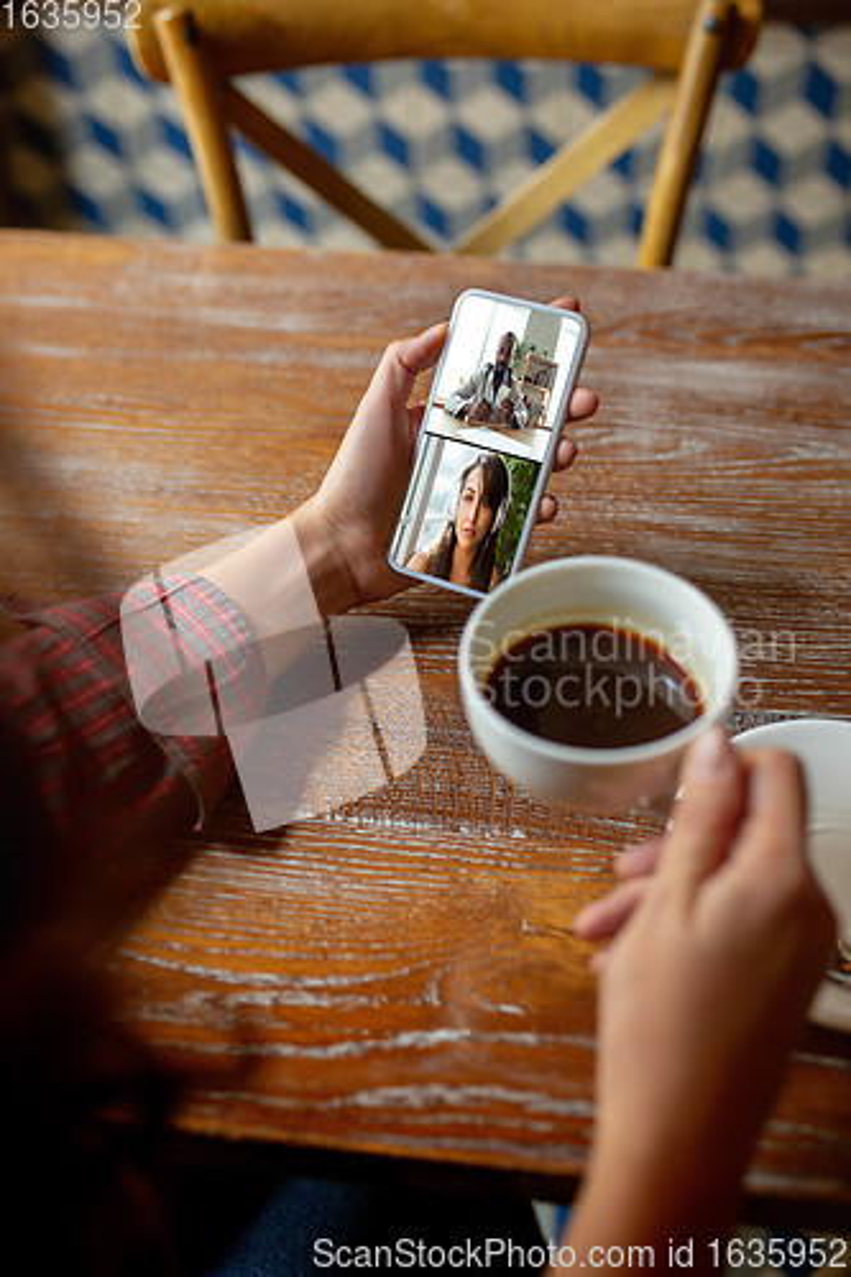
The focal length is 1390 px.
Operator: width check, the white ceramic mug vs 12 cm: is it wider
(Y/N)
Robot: N
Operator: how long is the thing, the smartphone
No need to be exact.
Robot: 13 cm
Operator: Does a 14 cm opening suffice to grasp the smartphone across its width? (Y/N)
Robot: Y
